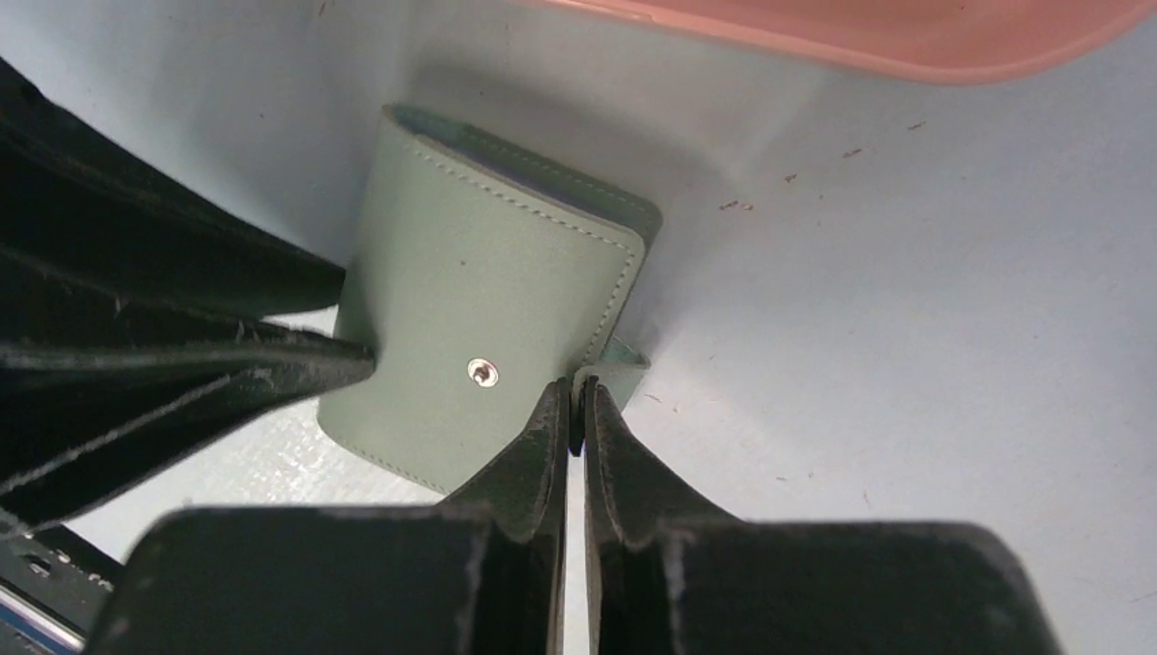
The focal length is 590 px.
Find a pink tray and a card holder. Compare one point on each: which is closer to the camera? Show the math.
Pink tray: at (946, 41), depth ≈ 11.8 cm
Card holder: at (504, 244), depth ≈ 14.2 cm
Comparison: 11.8 < 14.2
Closer to the camera: pink tray
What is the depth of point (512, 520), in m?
0.069
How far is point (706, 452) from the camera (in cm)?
18.4
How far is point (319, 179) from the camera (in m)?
0.167
